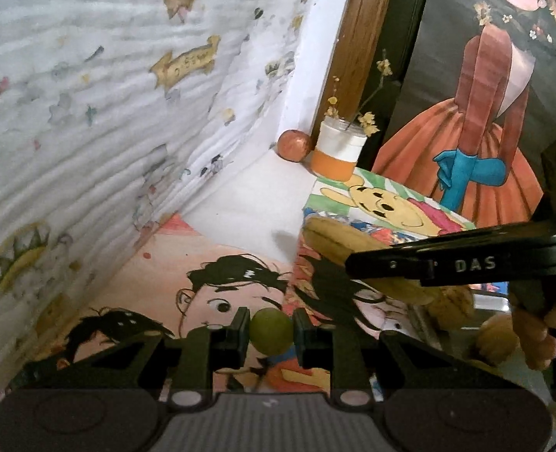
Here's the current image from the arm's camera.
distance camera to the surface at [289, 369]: 167 millimeters
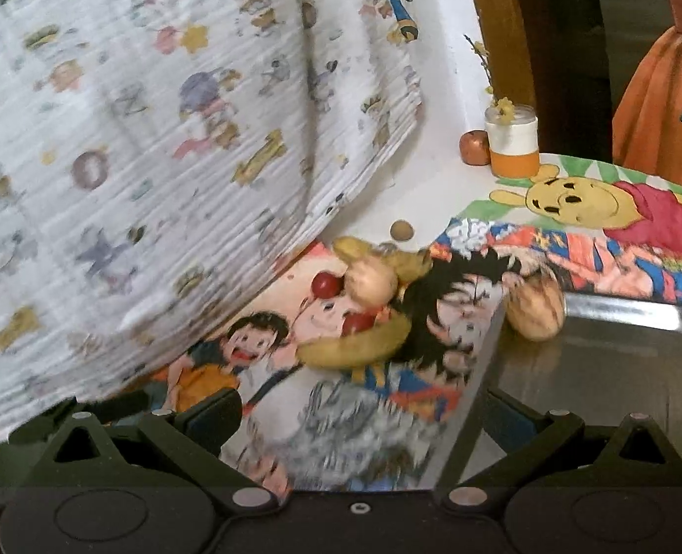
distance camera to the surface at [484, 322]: 312 millimeters
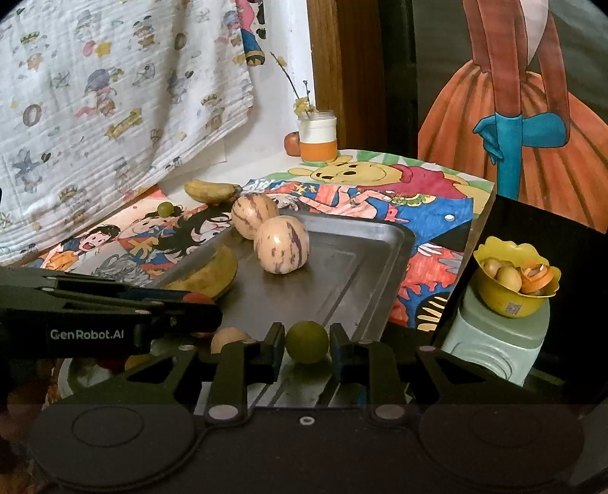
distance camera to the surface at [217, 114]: 474 millimeters
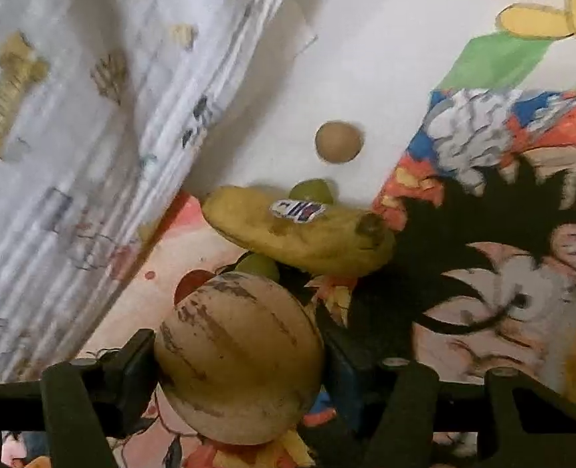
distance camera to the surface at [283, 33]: 355 millimeters
